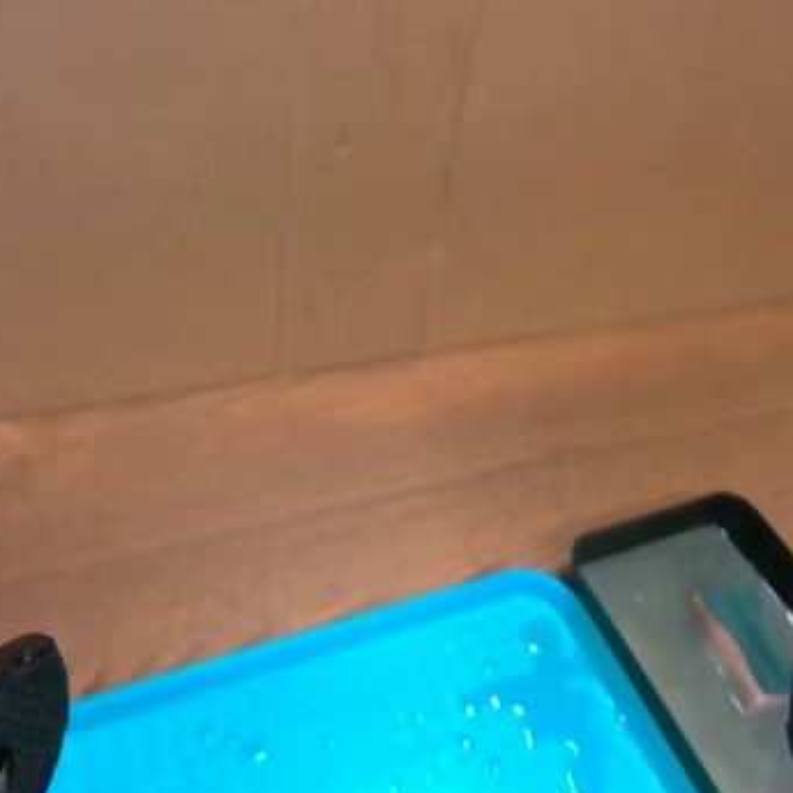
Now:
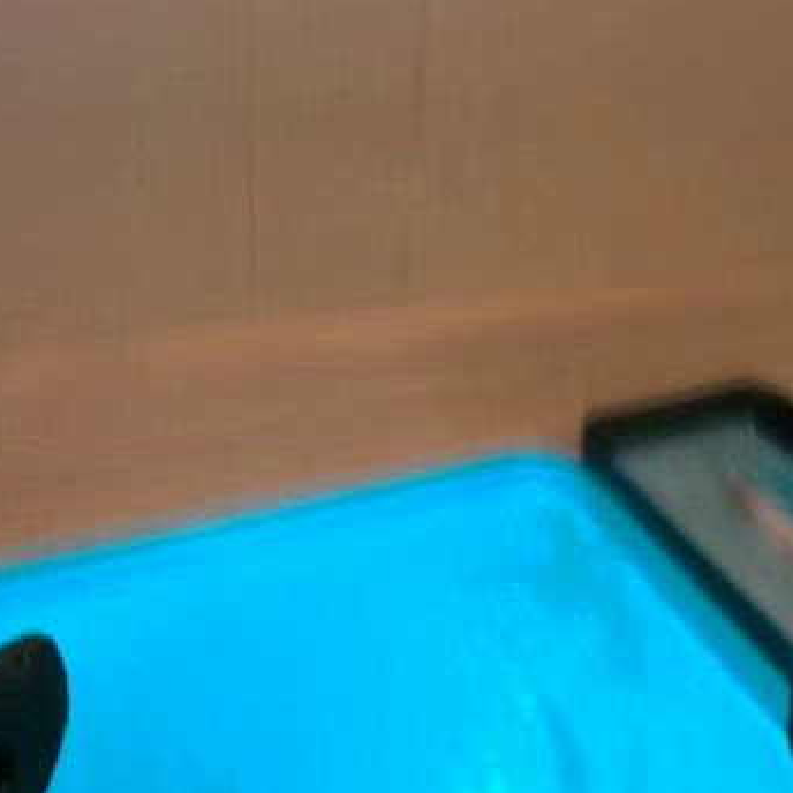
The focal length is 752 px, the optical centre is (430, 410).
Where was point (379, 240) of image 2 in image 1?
[399, 309]
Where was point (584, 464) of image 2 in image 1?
[569, 577]
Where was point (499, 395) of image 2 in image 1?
[501, 494]
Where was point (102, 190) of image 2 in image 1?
[146, 289]
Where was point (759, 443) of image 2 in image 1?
[727, 546]
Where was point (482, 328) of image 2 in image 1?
[491, 411]
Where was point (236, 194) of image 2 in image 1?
[268, 283]
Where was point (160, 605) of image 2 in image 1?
[217, 728]
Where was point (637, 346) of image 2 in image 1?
[630, 432]
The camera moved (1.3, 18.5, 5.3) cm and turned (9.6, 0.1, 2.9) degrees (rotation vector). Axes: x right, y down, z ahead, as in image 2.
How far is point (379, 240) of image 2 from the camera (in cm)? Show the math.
Match in image 1: (399, 309)
Lens distortion: small
Without the rotation = (399, 309) rotated by (-9.6, -0.1, -2.9) degrees = (396, 437)
Shift in y = 437 - 240 = 197 px
Pixels from centre = 437 - 410 = 27 px
Depth = (focal length * move down - pixels from centre * move ahead) / shift = (752 * 18.5 - 27 * 5.3) / 197 = (13912 - 143.1) / 197 = 13768.9 / 197 = 69.9 cm
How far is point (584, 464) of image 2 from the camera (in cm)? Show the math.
Match in image 1: (569, 577)
Lens distortion: small
Without the rotation = (569, 577) rotated by (-9.6, -0.1, -2.9) degrees = (587, 708)
Shift in y = 708 - 464 = 244 px
Pixels from centre = 708 - 410 = 298 px
Depth = (focal length * move down - pixels from centre * move ahead) / shift = (752 * 18.5 - 298 * 5.3) / 244 = (13912 - 1579.4) / 244 = 12332.6 / 244 = 50.5 cm
